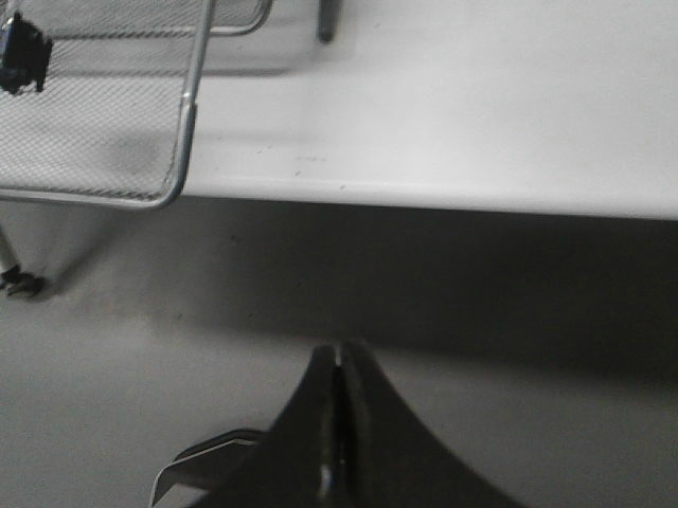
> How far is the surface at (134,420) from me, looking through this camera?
~1142 millimeters.
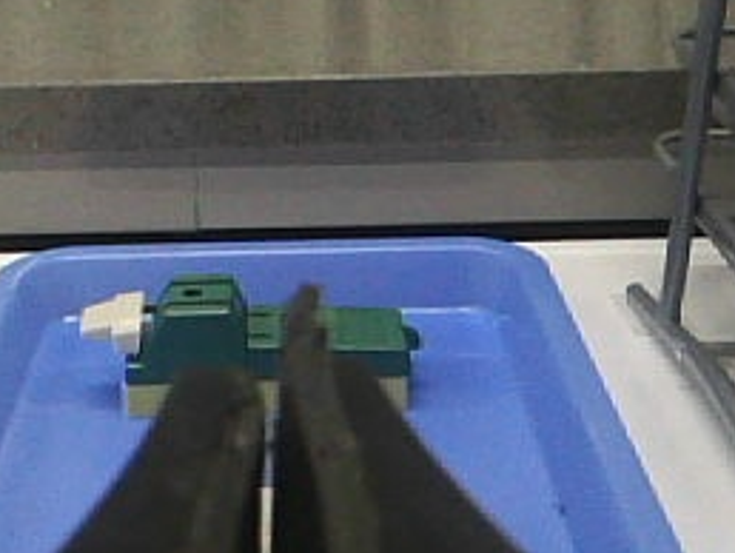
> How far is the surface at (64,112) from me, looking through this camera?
~729 millimeters.
